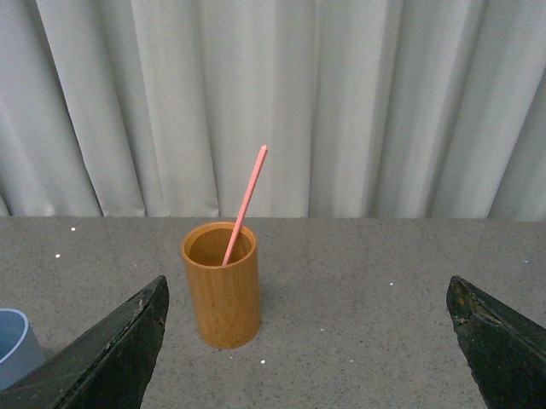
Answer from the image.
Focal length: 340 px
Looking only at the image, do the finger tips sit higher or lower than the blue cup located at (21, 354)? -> Higher
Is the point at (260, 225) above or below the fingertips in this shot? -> Above
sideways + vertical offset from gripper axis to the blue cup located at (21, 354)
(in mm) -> Left: 231 mm, then down: 192 mm
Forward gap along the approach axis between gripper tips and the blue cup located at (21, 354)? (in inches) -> 4.6 in
